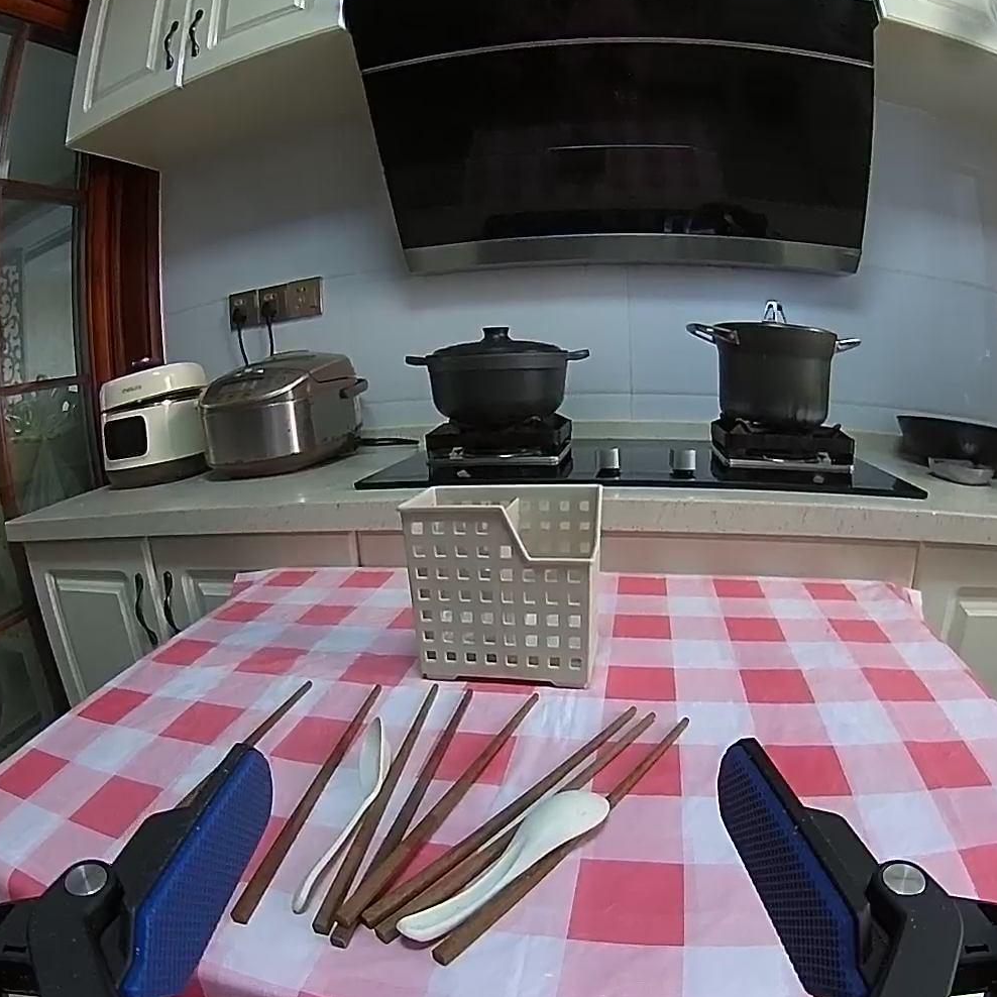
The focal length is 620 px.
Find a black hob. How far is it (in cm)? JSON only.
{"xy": [600, 459], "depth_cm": 80.8}
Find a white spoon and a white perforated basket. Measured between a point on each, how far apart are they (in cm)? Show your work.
White spoon: pixel (567, 814), depth ≈ 32.1 cm
White perforated basket: pixel (500, 564), depth ≈ 46.4 cm
Difference across the image ≈ 14.5 cm
Depth difference = 46.4 − 32.1 = 14.3 cm
Straight-line distance = √(difference across the image² + depth difference²) = √(14.5² + 14.3²) = 20.4 cm
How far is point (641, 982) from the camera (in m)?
0.231
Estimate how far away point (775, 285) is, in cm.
107.8
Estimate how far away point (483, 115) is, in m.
0.860
